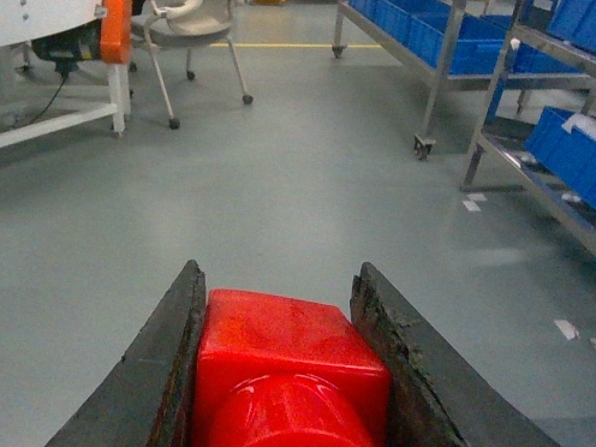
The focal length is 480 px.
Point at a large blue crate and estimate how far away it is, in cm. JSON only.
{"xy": [580, 17], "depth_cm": 147.6}
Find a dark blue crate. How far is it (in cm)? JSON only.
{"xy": [480, 43], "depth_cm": 200.1}
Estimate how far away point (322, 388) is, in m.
0.074
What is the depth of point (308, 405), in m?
0.070
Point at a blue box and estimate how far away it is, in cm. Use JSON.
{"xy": [388, 11], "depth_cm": 259.6}
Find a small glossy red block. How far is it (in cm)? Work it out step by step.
Pixel: (257, 335)
Opposite edges: (197, 367), (389, 380)
Span in the image = sqrt((389 - 197)^2 + (380 - 367)^2) = 192 px
Actual span ≈ 3.1 cm
Distance = focal length * actual span / span in the image = 480 * 3.1 / 192 = 7.8 cm
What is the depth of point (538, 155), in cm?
171.6
